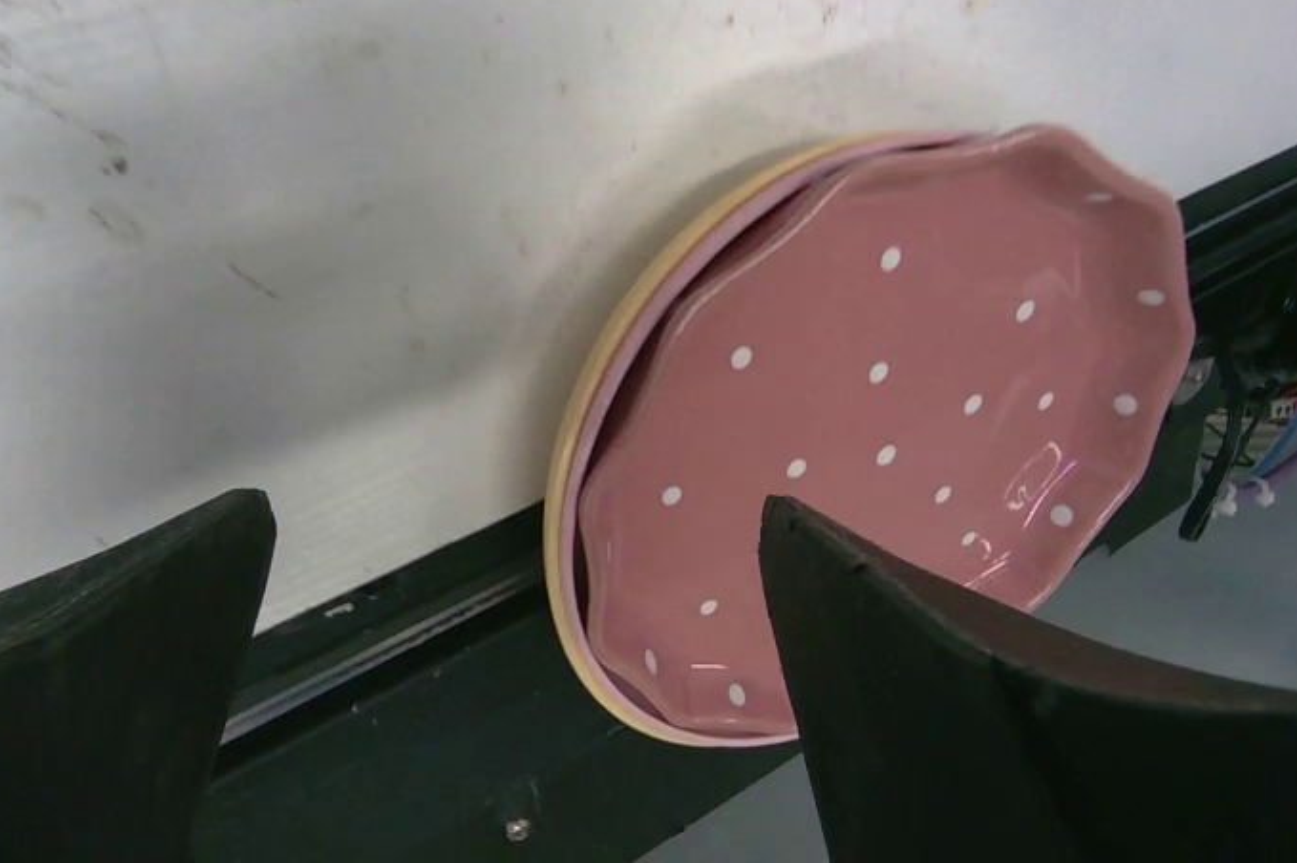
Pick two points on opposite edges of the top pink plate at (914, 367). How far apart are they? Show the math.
Real span ≈ 19.1 cm
Opposite edges: (662, 713), (1091, 149)
Span in the image = √((1091 - 662)² + (713 - 149)²) = 709 px
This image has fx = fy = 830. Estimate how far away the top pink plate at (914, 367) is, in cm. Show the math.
Depth = focal length × real span / span in the image = 830 × 19.1 / 709 = 22.4 cm
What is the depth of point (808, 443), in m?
0.238
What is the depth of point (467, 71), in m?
0.190
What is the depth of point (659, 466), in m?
0.222
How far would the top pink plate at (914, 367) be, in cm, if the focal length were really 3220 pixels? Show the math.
Depth = focal length × real span / span in the image = 3220 × 19.1 / 709 = 86.7 cm
